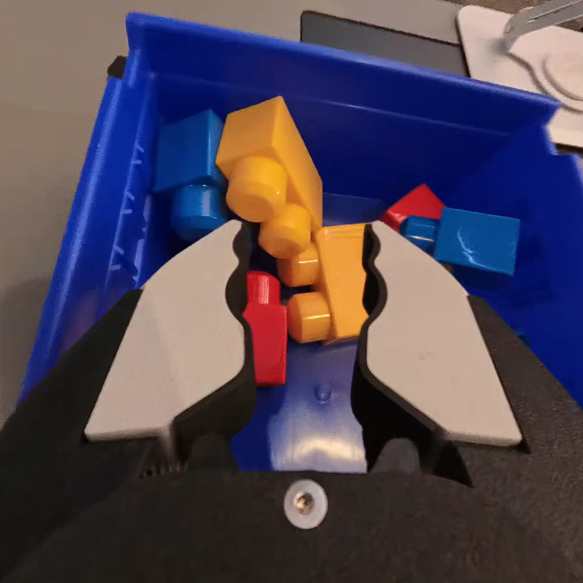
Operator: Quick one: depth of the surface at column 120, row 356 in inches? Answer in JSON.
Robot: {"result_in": 3.1}
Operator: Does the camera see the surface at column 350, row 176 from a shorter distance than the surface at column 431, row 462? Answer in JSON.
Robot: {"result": false}
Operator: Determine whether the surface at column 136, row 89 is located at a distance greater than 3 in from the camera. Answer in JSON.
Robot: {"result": true}
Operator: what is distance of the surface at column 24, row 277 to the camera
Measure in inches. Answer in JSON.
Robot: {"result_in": 8.0}
